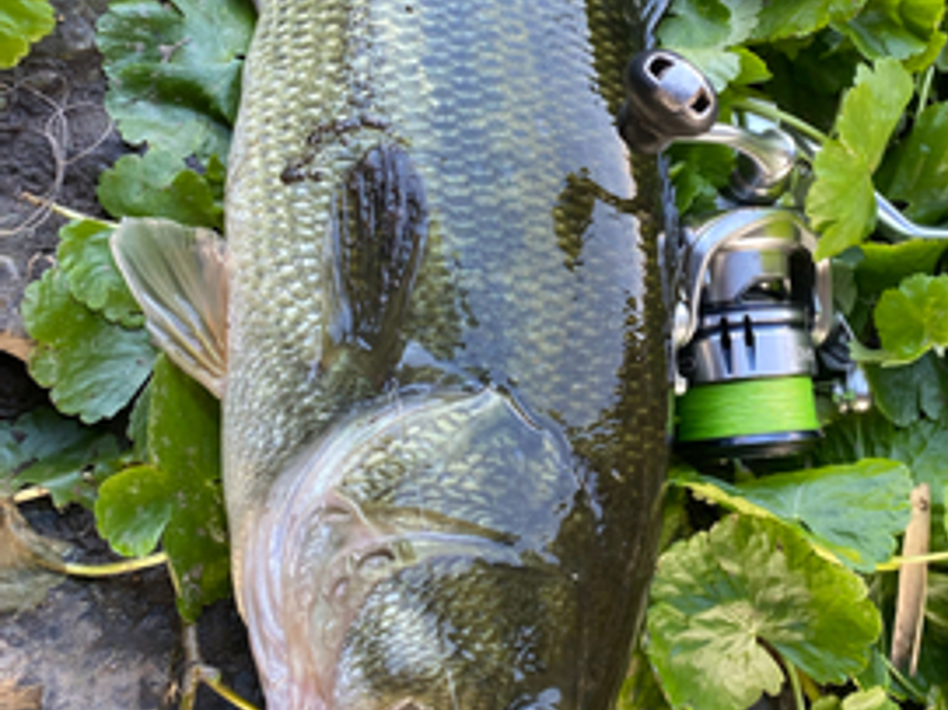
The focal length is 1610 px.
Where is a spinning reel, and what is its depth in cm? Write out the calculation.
Position in the image: (743, 285)
Endpoints: (687, 61), (788, 456)
Apparent size = √((788 - 687)² + (456 - 61)²) = 408 px
Physical size ≈ 12.5 cm
Distance = focal length × physical size / apparent size = 1610 × 12.5 / 408 = 49.3 cm
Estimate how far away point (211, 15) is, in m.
0.52
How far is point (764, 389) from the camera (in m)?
0.49
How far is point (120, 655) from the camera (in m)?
0.49
